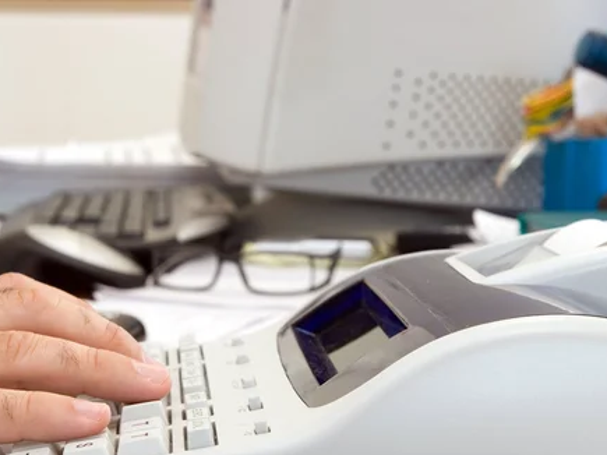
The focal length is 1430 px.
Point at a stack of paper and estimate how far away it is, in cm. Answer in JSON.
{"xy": [70, 170], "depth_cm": 140.4}
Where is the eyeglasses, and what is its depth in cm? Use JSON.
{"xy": [250, 268], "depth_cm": 109.1}
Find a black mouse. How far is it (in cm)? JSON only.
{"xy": [59, 260], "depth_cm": 100.5}
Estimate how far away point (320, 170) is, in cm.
119.1
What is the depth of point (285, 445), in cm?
64.3
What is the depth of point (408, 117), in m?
1.18
